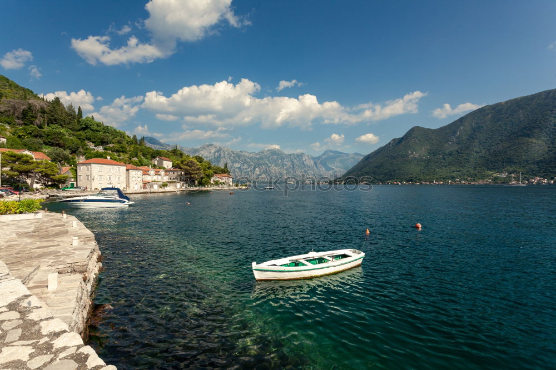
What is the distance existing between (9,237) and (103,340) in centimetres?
1793

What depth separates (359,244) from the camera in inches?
1156

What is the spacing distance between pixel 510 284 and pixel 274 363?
66.3 ft

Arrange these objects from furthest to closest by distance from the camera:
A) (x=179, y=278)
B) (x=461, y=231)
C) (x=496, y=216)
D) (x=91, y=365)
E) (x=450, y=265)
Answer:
(x=496, y=216) > (x=461, y=231) > (x=450, y=265) > (x=179, y=278) > (x=91, y=365)

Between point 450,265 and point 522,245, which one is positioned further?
point 522,245

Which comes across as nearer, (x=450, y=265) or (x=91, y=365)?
(x=91, y=365)

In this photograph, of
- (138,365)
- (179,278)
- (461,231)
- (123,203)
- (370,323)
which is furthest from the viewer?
(123,203)

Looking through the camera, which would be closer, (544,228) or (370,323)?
(370,323)

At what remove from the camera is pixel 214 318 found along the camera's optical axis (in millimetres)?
13086

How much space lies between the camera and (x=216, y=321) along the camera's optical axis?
503 inches

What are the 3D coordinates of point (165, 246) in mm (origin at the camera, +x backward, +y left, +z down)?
(-26453, 12946, 7128)

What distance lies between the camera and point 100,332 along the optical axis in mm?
11391

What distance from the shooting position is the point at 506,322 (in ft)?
43.9

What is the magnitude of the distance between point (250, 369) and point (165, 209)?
56079 millimetres

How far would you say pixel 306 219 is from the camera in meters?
48.0

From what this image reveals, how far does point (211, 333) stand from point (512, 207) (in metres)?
86.3

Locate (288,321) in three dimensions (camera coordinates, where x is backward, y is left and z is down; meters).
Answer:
(-13.19, -0.62, 7.86)

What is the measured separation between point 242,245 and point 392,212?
4488cm

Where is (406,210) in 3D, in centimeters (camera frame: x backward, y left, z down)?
(-6178, -3456, 679)

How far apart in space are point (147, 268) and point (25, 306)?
12.3 meters

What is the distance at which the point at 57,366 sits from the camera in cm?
530

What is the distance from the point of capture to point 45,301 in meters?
9.98

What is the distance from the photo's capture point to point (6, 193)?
54156 millimetres
